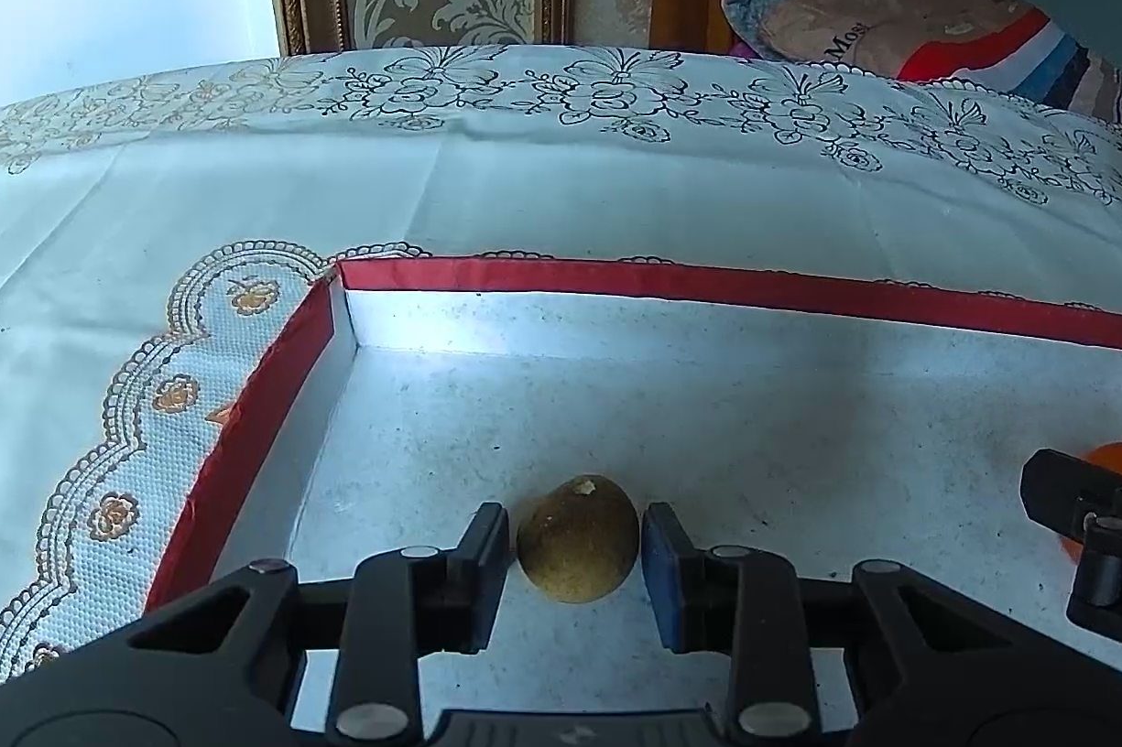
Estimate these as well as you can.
Please identify which of the small brown fruit and the tray is nearest the camera.
(a) the tray (b) the small brown fruit
b
For a two-finger grasp, how wide is the small brown fruit? No need to be exact.
3 centimeters
how far apart the small brown fruit located at (577, 538) and the tray located at (674, 286)
(a) 9 centimeters (b) 6 centimeters
a
